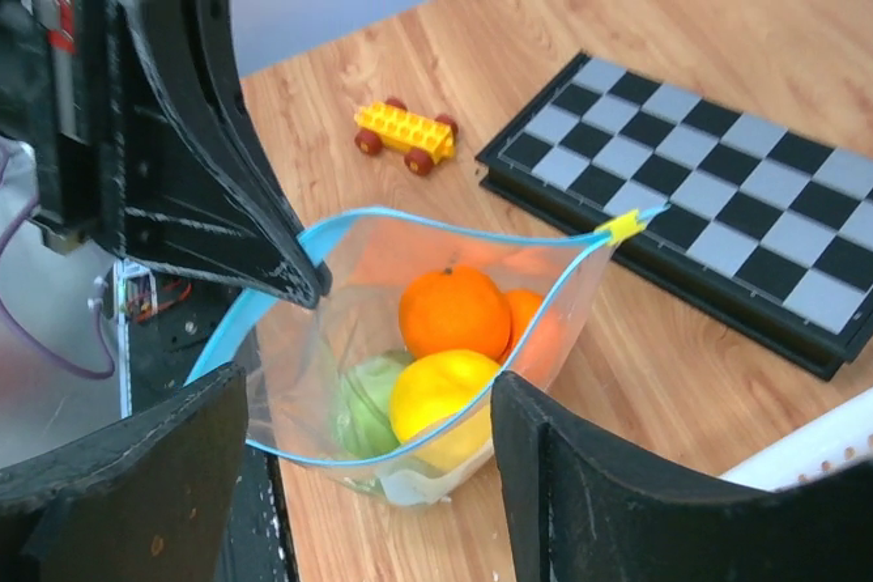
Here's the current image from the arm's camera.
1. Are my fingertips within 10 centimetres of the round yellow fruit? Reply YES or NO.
NO
